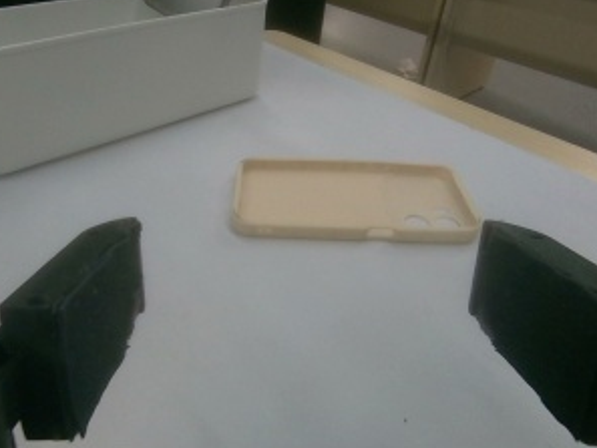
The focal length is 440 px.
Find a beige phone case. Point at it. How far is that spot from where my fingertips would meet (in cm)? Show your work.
Where the fingertips would meet: at (301, 238), depth ≈ 11.2 cm
Beige phone case: at (336, 199), depth ≈ 31.9 cm
Ahead = object depth - fingertip depth = 31.9 - 11.2 = 20.7 cm
Right of the fingertips ≈ 4.2 cm
Down from the fingertips ≈ -1.6 cm
Straight-line distance = √(ahead² + right² + down²) = √(20.7² + 4.2² + (-1.6)²) = 21.2 cm
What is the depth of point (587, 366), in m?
0.07
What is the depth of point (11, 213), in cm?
29.7
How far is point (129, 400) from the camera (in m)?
0.20
